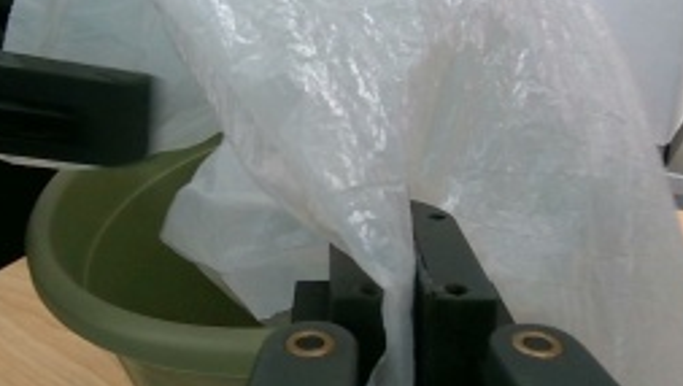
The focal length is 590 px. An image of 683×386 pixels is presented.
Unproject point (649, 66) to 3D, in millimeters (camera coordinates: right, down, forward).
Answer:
(870, -358, 1676)

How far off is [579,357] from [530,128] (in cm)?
8.1

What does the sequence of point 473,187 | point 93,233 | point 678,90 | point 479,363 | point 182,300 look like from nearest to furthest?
point 479,363, point 473,187, point 93,233, point 182,300, point 678,90

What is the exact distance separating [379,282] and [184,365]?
84 mm

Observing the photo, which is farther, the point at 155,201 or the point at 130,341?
the point at 155,201

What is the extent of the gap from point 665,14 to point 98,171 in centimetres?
172.1

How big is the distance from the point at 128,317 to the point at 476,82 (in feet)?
0.355

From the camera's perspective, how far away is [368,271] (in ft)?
0.282

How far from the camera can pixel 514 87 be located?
13.8cm

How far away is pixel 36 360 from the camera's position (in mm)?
433

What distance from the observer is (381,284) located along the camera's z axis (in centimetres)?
8.4

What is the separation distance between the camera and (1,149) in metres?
0.142

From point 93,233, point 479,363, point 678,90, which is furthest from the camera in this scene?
point 678,90

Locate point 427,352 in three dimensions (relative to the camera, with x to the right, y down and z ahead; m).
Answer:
(0.011, 0.021, 0.077)

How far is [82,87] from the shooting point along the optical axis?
13.6 cm

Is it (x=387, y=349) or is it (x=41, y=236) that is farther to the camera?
(x=41, y=236)

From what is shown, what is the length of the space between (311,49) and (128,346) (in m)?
0.099

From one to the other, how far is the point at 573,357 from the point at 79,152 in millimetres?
123

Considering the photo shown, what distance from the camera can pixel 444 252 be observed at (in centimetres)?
8.8

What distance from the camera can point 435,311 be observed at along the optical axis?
7.6 centimetres

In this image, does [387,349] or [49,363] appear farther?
[49,363]

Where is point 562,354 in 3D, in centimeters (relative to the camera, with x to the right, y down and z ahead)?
(2.6, 1.9, 6.7)

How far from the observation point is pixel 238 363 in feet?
0.475
